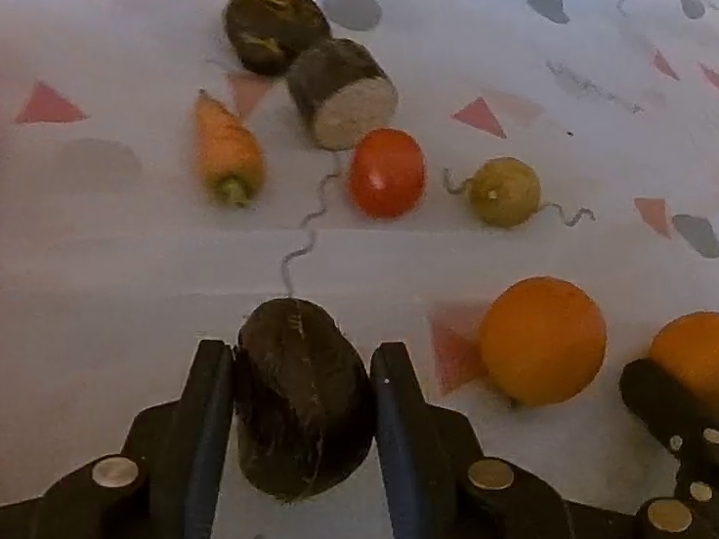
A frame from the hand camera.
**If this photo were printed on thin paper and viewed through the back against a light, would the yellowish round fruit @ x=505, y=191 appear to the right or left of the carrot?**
left

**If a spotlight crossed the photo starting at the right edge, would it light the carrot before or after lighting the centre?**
after

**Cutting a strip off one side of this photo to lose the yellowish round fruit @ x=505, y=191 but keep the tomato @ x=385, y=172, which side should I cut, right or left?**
right

